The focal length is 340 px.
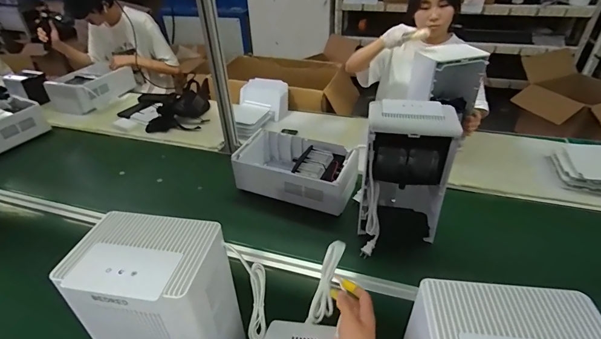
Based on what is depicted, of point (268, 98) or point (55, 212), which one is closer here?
point (55, 212)

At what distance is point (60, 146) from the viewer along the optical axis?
54.12 inches

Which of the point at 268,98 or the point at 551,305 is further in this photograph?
the point at 268,98

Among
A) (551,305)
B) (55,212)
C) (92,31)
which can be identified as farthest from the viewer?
(92,31)

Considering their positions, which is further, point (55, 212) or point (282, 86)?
point (282, 86)

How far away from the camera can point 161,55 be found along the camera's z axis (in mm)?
1742

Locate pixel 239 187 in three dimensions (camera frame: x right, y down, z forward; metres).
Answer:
(-0.198, 0.060, 1.097)

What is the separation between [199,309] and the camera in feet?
1.54

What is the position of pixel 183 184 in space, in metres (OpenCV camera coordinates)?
(-0.460, 0.058, 1.335)

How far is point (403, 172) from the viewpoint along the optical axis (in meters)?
0.81

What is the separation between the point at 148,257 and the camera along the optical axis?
456mm

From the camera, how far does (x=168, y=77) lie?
6.275ft

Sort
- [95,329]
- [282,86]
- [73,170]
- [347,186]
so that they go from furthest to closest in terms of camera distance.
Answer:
[282,86], [73,170], [347,186], [95,329]

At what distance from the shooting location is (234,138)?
127.9 cm

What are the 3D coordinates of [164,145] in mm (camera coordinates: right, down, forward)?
(-537, -95, 1344)

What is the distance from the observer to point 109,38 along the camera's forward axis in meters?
1.74

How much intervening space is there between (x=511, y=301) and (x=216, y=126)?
4.053 ft

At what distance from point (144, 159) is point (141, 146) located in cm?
7.4

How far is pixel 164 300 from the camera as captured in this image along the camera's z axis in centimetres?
41.6

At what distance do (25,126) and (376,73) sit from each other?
147.7 cm

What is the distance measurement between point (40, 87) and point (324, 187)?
63.34 inches

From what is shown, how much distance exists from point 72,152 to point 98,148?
0.10 metres

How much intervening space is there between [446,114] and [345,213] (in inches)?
15.75
